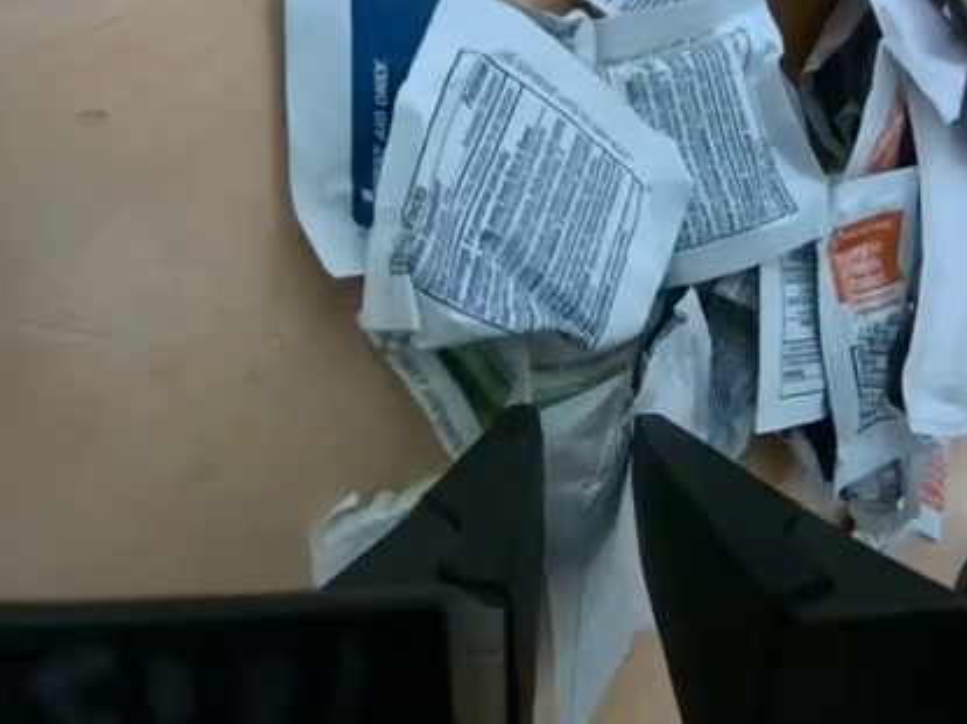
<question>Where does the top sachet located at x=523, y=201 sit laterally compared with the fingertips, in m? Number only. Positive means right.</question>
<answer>-0.011</answer>
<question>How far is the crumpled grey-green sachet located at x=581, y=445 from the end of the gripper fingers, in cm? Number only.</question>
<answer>0.3</answer>
